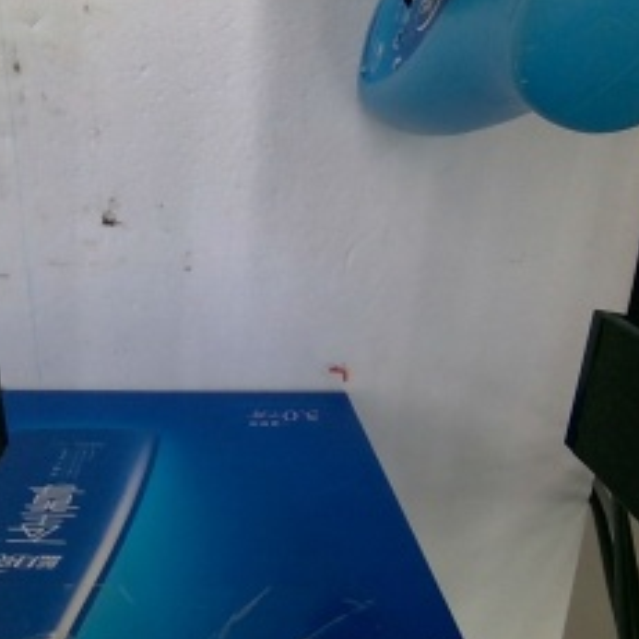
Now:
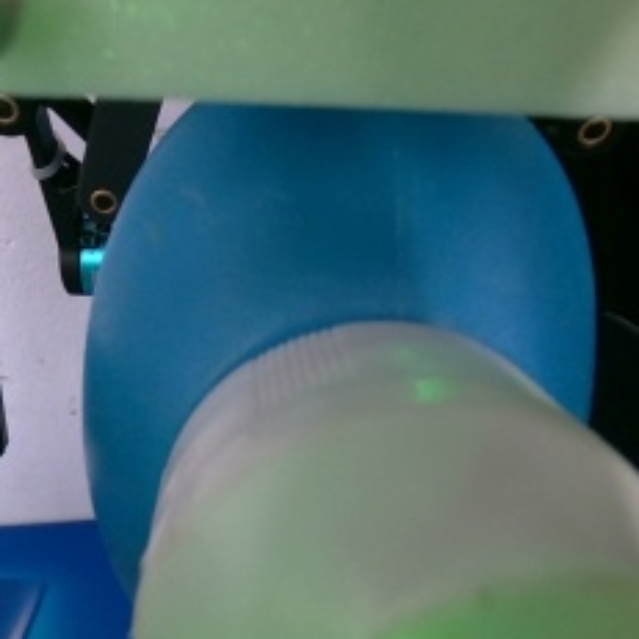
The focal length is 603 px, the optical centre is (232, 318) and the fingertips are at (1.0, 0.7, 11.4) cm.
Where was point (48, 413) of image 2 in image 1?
[161, 265]
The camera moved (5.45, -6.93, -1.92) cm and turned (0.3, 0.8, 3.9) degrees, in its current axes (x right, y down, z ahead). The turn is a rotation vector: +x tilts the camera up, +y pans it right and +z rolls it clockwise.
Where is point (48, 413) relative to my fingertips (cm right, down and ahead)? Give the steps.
In image 1: (161, 265)
Lens distortion: small
With the camera's turn undone = (161, 265) rotated by (-0.3, -0.8, -3.9) degrees = (149, 273)
Disparity in y = 273 - 413 = -140 px
Pixels from centre = 273 - 318 = -45 px
Depth = (focal length · move down - pixels from centre · move ahead) / disparity = (603 · (-6.93) - (-45) · (-1.92)) / (-140) = (-4178.79 - 86.4) / (-140) = -4265.19 / (-140) = 30.5 cm
Right of the camera = (x - centre x) · depth / focal length = (48 - 232) · 30.5 / 603 = -9.3 cm
Down from the camera = (y - centre y) · depth / focal length = (413 - 318) · 30.5 / 603 = 4.8 cm
Offset = (right, down, depth) - fingertips = (-9.3, 4.8, 30.5) - (1.0, 0.7, 11.4) = (-10.3, 4.1, 19.1) cm
Between the fingers? no
